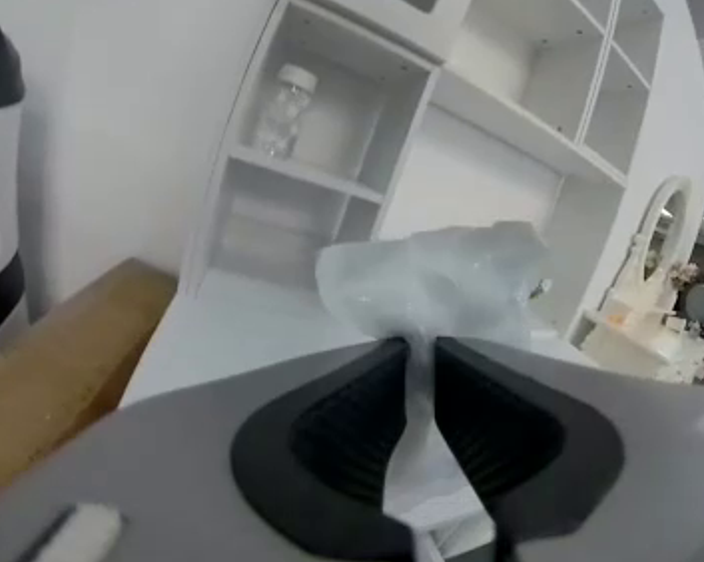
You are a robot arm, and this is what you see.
Who's closer to the camera, point (248, 280) or point (200, 194)?
Point (200, 194)
In this image, which is closer: point (561, 154) or point (479, 363)?
Point (479, 363)
Report the point-to-point distance between point (479, 363) and point (561, 154). I need it in centimeters.
78.1 cm
Under 200 cm from the camera, point (617, 234)?
Yes
